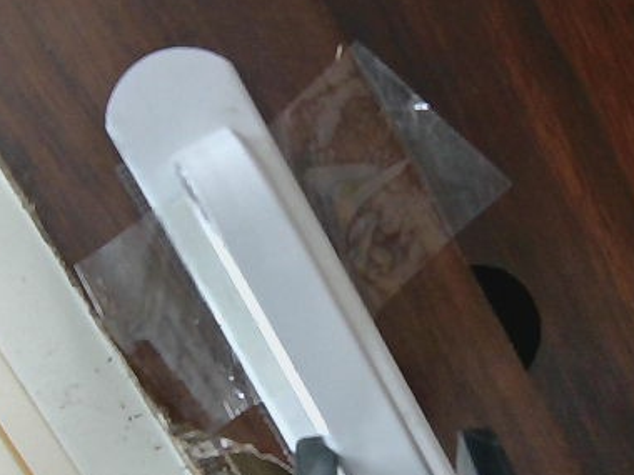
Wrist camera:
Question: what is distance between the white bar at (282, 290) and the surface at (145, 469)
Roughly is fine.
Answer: approx. 11 centimetres

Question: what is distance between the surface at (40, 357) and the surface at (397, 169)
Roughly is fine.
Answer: approx. 12 centimetres

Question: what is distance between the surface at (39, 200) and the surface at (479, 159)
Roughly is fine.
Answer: approx. 11 centimetres

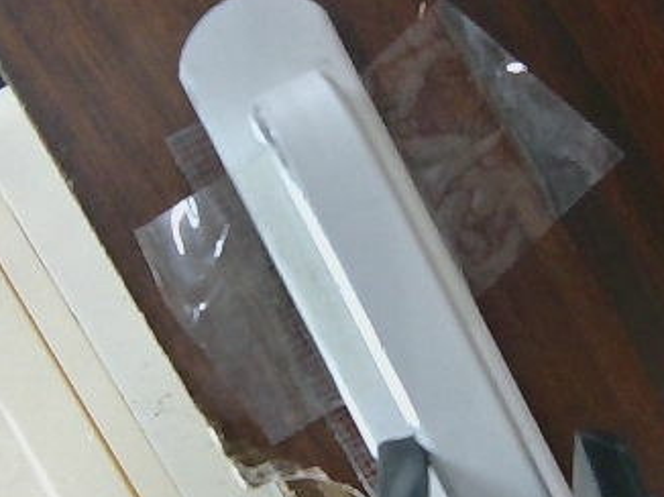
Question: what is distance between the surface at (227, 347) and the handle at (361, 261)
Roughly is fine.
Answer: approx. 5 centimetres

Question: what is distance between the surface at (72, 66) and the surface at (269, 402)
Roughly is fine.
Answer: approx. 8 centimetres

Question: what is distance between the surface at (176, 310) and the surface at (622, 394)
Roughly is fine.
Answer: approx. 10 centimetres

